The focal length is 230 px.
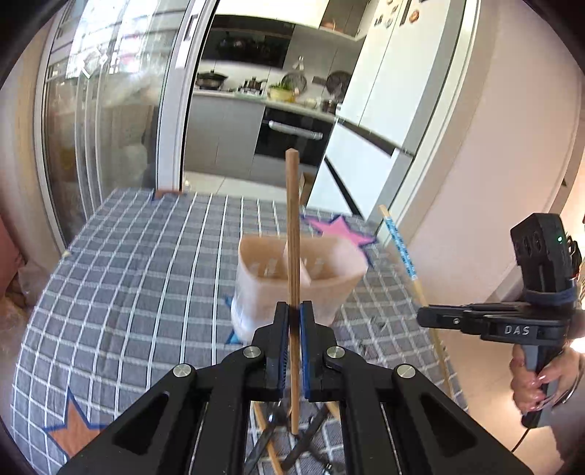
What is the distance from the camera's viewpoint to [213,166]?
1872 mm

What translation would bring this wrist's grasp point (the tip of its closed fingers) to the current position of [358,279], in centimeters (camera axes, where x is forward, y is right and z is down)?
(14.0, 7.8, 0.1)

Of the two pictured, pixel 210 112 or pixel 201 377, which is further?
pixel 210 112

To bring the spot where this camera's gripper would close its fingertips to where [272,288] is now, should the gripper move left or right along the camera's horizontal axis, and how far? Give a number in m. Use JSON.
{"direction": "left", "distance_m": 0.022}

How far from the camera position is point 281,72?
5.714 feet

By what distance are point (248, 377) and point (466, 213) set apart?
618mm

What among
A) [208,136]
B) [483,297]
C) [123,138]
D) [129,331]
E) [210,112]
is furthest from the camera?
[208,136]

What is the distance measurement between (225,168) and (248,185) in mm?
270

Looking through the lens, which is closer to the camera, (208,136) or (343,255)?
(343,255)

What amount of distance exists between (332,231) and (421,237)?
27.1 cm

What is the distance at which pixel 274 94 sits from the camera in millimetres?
1629

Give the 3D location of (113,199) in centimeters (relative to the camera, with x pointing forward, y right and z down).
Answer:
(44.3, -48.0, -13.5)

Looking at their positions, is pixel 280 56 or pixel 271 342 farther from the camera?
pixel 280 56

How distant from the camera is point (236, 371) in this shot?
6.7 centimetres

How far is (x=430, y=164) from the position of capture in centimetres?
46.0

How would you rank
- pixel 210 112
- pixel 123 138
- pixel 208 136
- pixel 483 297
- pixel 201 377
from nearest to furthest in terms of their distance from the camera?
pixel 201 377 → pixel 483 297 → pixel 123 138 → pixel 210 112 → pixel 208 136

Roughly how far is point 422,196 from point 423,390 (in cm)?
58.1

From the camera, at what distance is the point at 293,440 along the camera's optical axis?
0.643 ft

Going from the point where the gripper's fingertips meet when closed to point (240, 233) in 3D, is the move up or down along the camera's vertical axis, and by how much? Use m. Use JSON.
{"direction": "up", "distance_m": 0.070}

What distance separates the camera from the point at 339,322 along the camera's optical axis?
358mm

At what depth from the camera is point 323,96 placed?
194.5 cm

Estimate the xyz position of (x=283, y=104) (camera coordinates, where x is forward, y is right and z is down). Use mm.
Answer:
(1583, -98, -1205)

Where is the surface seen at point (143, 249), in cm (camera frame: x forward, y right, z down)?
(35.8, -28.8, -0.2)

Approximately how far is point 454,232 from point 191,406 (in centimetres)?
64.2

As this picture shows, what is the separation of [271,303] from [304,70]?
2.408 metres

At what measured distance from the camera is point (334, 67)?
1.730 metres

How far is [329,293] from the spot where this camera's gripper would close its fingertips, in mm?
142
